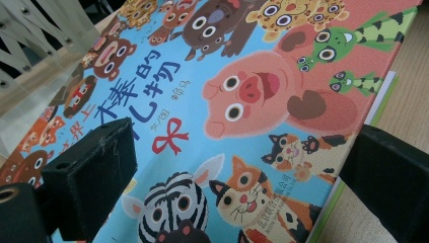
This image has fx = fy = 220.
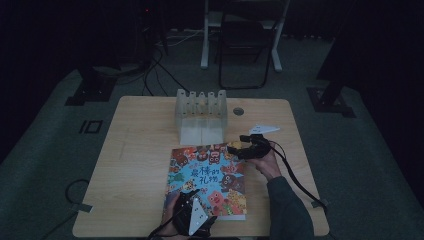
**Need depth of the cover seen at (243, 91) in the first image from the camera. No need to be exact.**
around 104 mm

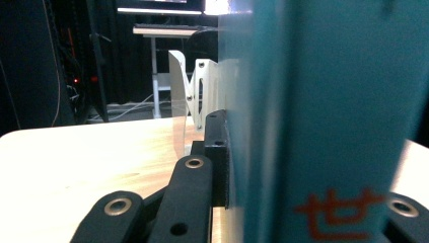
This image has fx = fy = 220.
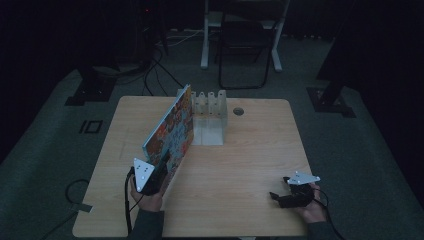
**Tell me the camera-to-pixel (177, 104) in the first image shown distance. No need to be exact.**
around 131 mm

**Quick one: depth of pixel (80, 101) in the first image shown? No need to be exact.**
around 197 mm

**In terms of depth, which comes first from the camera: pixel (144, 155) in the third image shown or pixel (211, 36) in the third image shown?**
pixel (144, 155) in the third image shown

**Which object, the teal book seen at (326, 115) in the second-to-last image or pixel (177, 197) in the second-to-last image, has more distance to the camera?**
pixel (177, 197) in the second-to-last image

